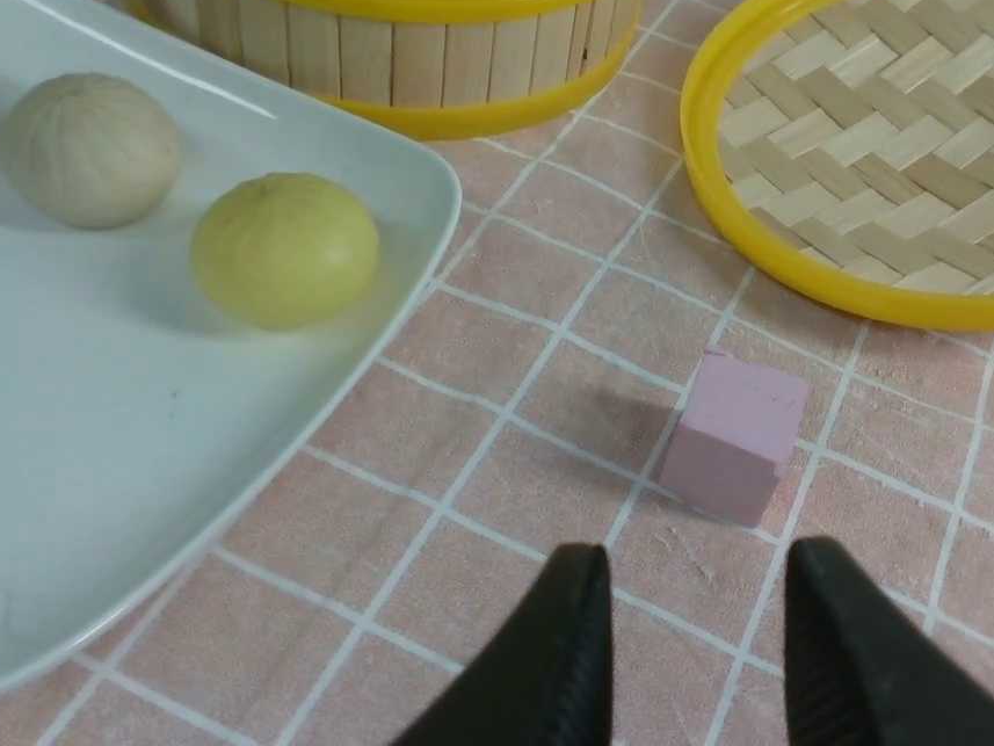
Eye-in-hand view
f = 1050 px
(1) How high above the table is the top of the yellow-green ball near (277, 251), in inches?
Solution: 1.8 inches.
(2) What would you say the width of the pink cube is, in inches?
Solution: 1.3 inches.
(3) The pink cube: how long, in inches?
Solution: 1.9 inches.
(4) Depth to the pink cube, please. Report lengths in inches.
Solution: 11.9 inches.
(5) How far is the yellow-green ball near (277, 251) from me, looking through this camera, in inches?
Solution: 12.2 inches.
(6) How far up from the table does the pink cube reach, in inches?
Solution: 1.3 inches.
